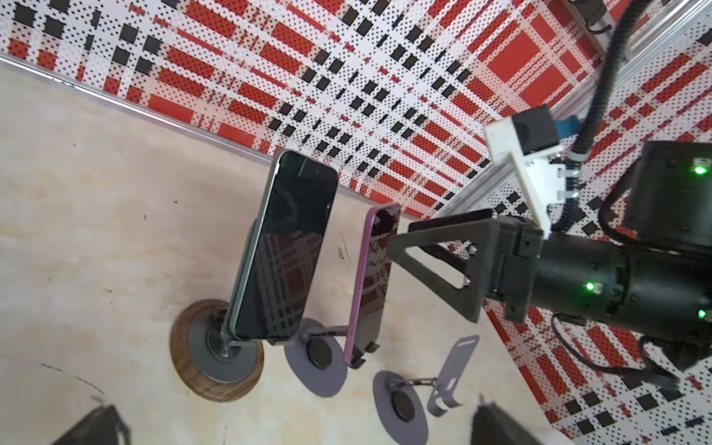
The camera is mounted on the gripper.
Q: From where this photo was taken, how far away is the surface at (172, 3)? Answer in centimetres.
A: 43.8 centimetres
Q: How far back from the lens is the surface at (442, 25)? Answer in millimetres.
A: 614 millimetres
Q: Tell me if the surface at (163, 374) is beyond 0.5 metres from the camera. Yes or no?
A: no
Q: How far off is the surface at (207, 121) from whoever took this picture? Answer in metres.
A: 0.580 metres
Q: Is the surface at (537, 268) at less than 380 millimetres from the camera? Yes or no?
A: yes
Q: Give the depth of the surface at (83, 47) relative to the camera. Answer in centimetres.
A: 43.1 centimetres
